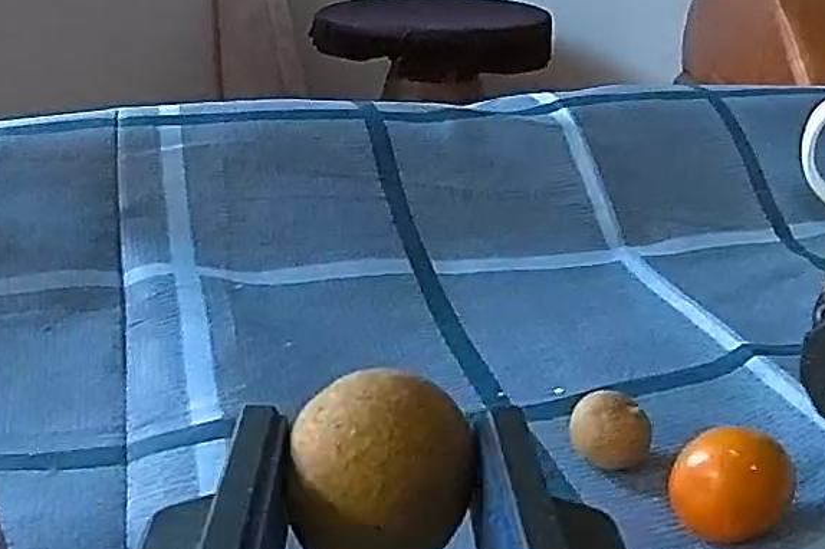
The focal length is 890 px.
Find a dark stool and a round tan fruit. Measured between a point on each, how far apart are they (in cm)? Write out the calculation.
Dark stool: pixel (431, 35), depth ≈ 211.0 cm
Round tan fruit: pixel (381, 516), depth ≈ 10.3 cm
Offset across the image ≈ 47.2 cm
Depth offset = 211.0 - 10.3 = 200.7 cm
Distance = √(offset across the image² + depth offset²) = √(47.2² + 200.7²) = 206.2 cm
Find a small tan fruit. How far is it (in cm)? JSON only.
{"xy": [611, 430], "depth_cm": 26.6}
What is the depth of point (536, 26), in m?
2.131
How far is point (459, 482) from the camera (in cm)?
10.8
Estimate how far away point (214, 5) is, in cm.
249.8
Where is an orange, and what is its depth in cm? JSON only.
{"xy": [730, 483], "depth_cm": 22.5}
